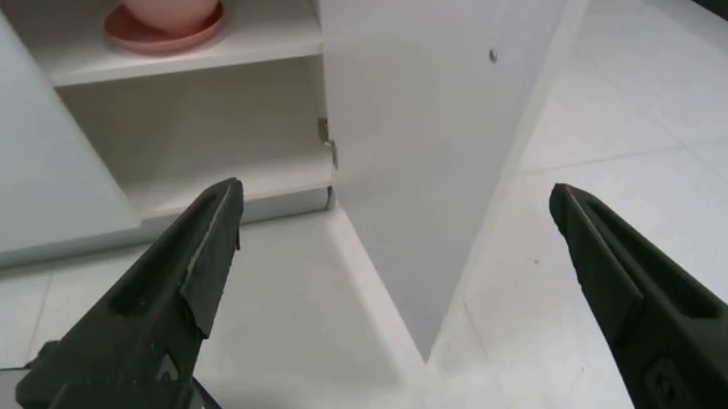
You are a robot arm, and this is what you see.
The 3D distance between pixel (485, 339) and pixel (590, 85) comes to 36.4 in.
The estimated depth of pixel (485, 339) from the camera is 29.0 in.
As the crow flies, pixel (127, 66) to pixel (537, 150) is 35.8 in.
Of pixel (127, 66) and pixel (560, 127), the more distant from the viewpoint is pixel (560, 127).
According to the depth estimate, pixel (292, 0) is 27.6 in from the camera.
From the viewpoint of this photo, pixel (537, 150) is 41.2 in away.
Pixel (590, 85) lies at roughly 48.9 in from the camera.
